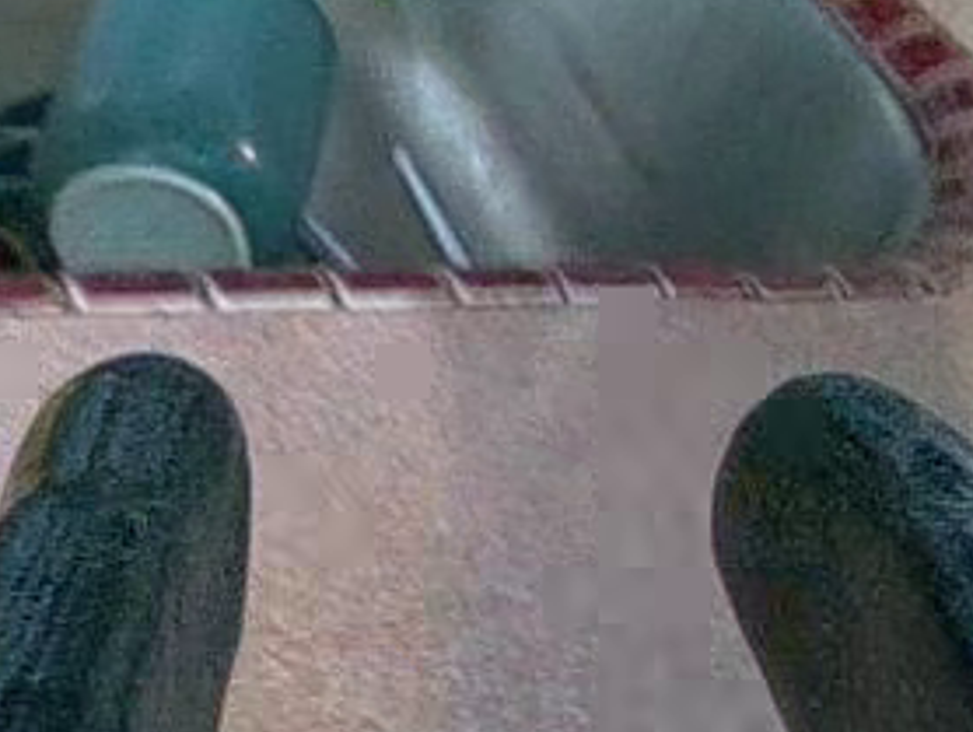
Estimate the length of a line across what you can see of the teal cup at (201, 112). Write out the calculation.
Actual span ≈ 8.2 cm
Edges: (47, 112), (327, 112)
Span in pixels = 327 - 47 = 280 px
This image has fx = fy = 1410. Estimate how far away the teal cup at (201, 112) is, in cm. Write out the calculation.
Depth = focal length × actual span / span in pixels = 1410 × 8.2 / 280 = 41.3 cm
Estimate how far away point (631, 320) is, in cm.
22.2
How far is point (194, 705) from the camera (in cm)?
8.4
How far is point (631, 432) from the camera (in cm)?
20.4
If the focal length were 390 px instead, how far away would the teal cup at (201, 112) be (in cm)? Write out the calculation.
Depth = focal length × actual span / span in pixels = 390 × 8.2 / 280 = 11.4 cm
